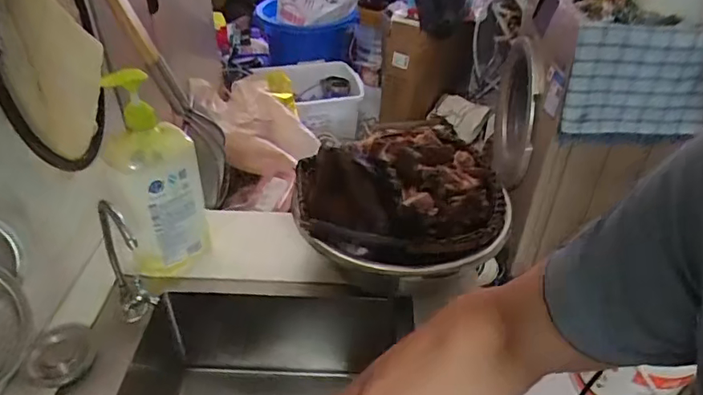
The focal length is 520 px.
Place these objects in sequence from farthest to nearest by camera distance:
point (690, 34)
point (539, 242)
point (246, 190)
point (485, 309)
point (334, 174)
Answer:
point (246, 190)
point (539, 242)
point (690, 34)
point (334, 174)
point (485, 309)

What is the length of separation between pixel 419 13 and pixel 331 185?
5.126ft

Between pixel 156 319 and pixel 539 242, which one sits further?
pixel 539 242

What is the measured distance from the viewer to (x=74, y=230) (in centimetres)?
69.5

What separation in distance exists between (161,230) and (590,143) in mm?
1146

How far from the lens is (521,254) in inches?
62.01

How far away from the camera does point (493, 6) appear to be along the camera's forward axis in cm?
242.7

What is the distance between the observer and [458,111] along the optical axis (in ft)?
8.341

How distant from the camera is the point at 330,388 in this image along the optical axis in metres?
0.836

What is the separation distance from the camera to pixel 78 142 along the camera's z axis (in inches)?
25.44

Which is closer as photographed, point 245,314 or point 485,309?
point 485,309

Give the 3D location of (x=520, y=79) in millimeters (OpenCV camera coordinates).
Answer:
(537, -376, 1648)

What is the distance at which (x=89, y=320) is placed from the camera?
28.83 inches

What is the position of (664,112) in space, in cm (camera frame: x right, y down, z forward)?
(81.2, -22.0, 134.8)

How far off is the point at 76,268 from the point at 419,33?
69.05 inches

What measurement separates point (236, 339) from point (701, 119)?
4.257 feet

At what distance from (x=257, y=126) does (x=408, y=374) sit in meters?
1.193

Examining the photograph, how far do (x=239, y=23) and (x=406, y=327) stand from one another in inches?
81.16

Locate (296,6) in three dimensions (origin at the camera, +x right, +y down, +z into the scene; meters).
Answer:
(-0.200, -0.698, 1.892)

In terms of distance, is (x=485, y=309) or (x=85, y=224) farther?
(x=85, y=224)

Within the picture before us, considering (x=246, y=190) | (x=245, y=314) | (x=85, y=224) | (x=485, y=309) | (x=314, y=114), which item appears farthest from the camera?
(x=314, y=114)

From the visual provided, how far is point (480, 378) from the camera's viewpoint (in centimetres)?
40.9

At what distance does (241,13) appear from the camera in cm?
246.2
